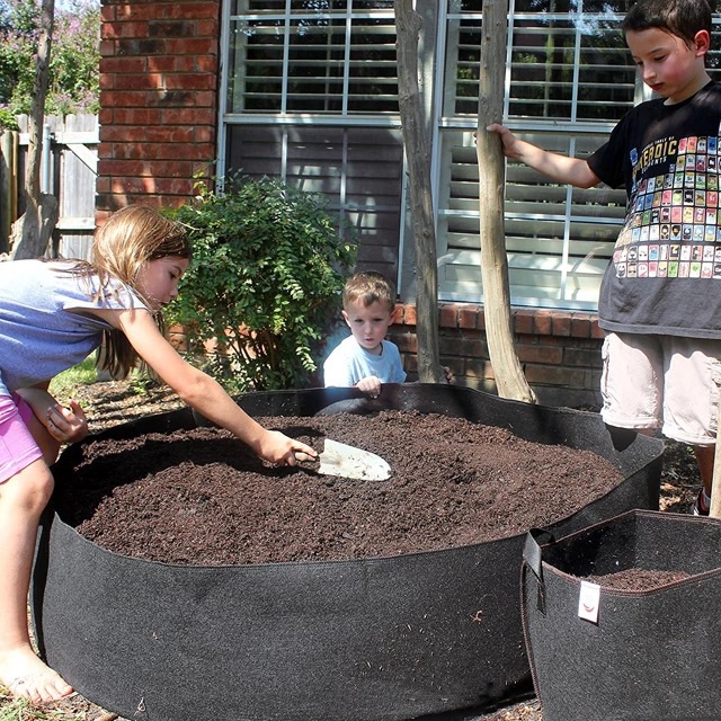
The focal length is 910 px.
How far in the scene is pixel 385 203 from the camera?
5.58 meters

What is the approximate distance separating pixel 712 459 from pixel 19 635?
2.20 m

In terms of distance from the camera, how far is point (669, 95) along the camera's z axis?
9.55ft

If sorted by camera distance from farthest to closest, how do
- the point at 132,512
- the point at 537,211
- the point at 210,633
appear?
the point at 537,211, the point at 132,512, the point at 210,633

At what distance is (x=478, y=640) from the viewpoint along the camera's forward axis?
2.13 meters

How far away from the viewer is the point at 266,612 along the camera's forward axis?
1.99 meters

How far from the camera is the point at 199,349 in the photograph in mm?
5234

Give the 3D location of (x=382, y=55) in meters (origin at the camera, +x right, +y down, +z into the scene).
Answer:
(0.13, -1.85, 5.50)

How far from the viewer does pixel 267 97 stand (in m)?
5.74

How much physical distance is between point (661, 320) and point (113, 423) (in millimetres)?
3391

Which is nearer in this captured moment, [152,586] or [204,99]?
[152,586]

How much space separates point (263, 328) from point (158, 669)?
3052 mm

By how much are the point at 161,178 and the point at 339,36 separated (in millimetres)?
1433

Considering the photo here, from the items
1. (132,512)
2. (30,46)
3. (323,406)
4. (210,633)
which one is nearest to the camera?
(210,633)

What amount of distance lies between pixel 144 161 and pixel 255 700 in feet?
14.7

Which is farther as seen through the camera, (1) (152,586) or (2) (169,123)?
(2) (169,123)

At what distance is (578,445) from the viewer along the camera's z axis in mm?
3371

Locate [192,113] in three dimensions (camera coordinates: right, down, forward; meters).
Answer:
(-1.06, -1.56, 5.71)

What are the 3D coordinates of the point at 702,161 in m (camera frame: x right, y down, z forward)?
(1.06, -0.61, 2.80)

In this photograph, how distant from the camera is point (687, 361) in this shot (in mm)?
2828

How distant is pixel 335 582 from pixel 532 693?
2.23 ft

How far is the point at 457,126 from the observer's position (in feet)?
17.7
